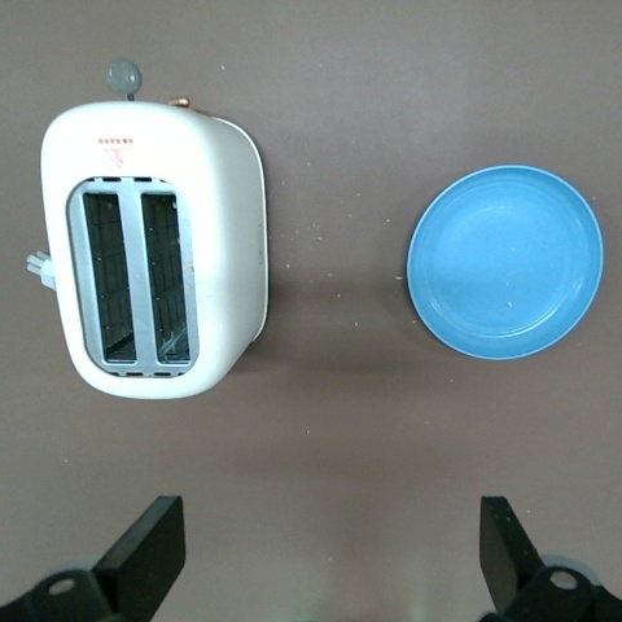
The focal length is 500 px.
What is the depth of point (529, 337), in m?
0.535
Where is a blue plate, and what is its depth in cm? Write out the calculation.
Pixel: (507, 246)
Edge pixels: (416, 306), (594, 217)
Apparent span = sqrt((594 - 416)^2 + (306 - 217)^2) = 199 px
True span ≈ 19.5 cm
Depth = focal length * true span / apparent span = 500 * 19.5 / 199 = 49.0 cm
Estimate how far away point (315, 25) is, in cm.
46.4
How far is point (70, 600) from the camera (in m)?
0.099
